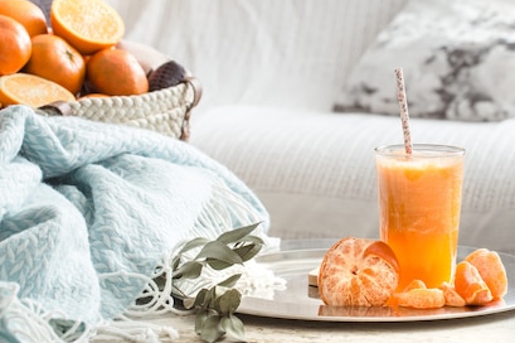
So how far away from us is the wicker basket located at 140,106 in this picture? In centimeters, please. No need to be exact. Somewhere near 174 cm.
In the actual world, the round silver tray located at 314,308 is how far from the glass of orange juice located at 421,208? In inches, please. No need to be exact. 5 in or so.
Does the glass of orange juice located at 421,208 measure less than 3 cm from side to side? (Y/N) N
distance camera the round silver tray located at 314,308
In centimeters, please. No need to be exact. 139 cm.
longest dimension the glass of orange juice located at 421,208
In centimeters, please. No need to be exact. About 12 cm, I think.
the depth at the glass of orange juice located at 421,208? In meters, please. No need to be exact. The camera is 1.42 m from the glass of orange juice located at 421,208.
